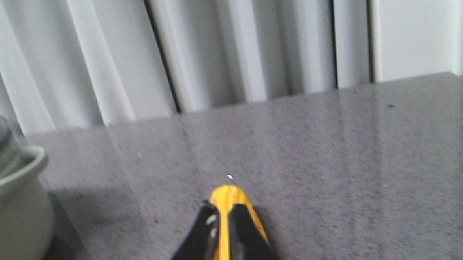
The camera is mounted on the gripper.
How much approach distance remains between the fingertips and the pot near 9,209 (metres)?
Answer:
0.194 meters
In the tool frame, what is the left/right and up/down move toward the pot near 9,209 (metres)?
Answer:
left by 0.182 meters; down by 0.115 meters
